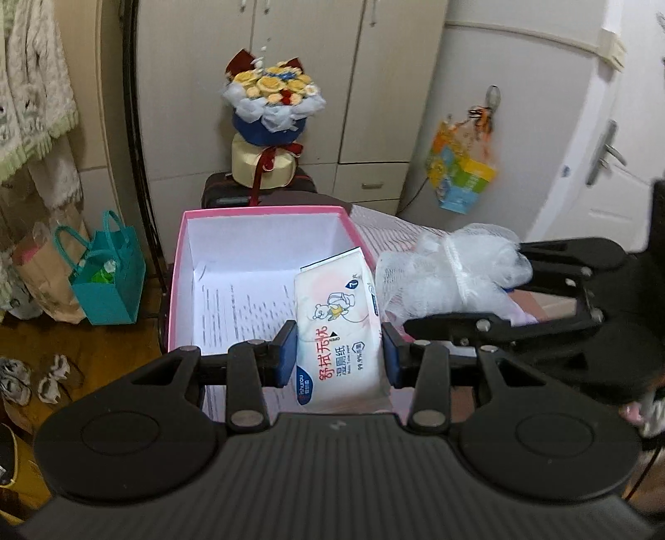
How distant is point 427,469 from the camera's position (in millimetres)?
45

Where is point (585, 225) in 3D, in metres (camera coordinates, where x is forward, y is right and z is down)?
(0.817, 0.867, -0.106)

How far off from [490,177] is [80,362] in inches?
62.35

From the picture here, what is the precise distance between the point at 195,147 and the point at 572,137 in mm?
1107

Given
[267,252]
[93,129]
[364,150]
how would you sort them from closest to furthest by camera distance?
[267,252] < [93,129] < [364,150]

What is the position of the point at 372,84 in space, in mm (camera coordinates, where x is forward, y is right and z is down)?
(984, 129, -612)

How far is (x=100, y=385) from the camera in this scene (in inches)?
31.43

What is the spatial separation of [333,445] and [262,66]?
838mm

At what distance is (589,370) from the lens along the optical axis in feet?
0.311

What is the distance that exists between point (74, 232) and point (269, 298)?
34.73 inches

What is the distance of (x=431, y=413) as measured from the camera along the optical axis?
61mm

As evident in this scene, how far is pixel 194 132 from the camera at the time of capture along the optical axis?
861mm

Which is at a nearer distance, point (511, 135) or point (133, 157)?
point (133, 157)

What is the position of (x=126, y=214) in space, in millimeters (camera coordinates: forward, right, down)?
(1051, -857, -173)

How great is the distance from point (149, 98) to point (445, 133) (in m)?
0.959

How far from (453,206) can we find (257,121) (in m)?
0.645

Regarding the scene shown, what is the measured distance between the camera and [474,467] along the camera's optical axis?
0.144 ft

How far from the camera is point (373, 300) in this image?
154mm

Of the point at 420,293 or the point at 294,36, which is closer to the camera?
the point at 420,293

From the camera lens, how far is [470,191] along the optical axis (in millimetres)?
889

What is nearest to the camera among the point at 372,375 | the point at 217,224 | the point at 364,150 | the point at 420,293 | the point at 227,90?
the point at 372,375

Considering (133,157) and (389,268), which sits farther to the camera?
(133,157)

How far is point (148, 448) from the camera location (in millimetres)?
43
